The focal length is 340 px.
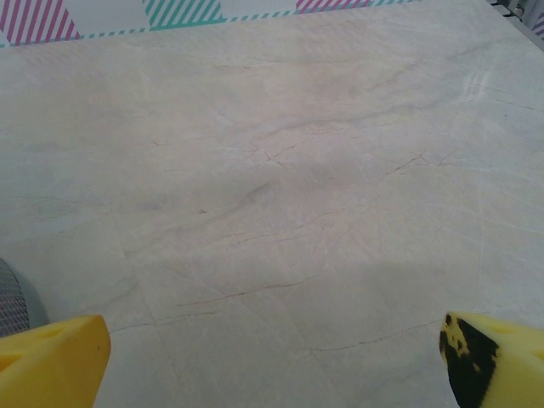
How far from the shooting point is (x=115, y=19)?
0.39m

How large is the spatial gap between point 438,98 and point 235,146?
6.26 inches

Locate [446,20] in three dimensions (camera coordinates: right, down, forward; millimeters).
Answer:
(176, -182, 326)

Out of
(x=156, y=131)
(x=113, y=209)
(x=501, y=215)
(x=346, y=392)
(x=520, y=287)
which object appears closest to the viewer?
(x=346, y=392)

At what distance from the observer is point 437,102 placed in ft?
0.82

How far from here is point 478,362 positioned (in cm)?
7.7

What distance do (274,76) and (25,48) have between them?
0.972ft

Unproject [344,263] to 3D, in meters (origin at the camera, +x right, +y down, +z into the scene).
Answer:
(0.040, 0.030, 0.175)

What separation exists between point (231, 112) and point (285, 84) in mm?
55

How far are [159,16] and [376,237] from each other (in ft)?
1.21

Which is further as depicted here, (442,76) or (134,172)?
(442,76)

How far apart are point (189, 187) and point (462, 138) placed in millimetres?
186

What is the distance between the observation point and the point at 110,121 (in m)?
0.27

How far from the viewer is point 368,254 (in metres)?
0.18

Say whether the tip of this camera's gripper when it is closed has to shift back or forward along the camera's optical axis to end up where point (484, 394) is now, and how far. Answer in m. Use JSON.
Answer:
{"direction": "back", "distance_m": 0.018}

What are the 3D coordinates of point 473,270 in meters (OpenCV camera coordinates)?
(0.103, 0.033, 0.166)

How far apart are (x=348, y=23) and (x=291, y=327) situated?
313 mm

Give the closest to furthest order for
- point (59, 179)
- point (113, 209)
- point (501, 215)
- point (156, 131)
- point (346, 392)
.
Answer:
point (346, 392)
point (501, 215)
point (113, 209)
point (59, 179)
point (156, 131)

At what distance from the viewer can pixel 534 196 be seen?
190 mm

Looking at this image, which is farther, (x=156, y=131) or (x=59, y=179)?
(x=156, y=131)

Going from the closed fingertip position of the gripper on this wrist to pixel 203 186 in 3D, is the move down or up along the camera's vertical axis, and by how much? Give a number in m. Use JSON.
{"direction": "up", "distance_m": 0.047}

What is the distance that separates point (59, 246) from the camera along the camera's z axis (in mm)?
197

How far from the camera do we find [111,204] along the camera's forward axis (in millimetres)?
213

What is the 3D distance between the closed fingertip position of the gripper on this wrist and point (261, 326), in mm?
69

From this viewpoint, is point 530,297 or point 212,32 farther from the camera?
point 212,32

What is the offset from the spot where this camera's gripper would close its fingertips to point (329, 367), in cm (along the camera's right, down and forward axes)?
(2.5, 3.6, 5.2)

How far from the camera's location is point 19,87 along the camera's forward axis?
31.6cm
